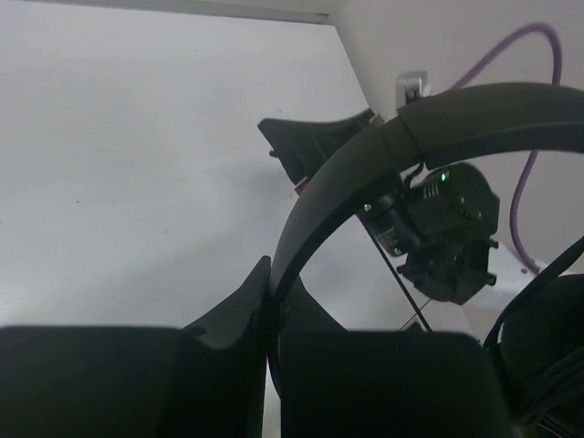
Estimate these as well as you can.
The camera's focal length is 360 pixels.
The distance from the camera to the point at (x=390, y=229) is 36 cm.
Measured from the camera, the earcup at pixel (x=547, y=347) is 14 cm away.
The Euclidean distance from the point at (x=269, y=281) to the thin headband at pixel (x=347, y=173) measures 4 cm.
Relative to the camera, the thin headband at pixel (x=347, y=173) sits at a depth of 8 cm.
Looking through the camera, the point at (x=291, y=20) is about 80 cm away.
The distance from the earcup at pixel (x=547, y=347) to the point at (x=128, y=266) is 44 cm.
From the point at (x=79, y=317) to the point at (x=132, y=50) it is 39 cm.
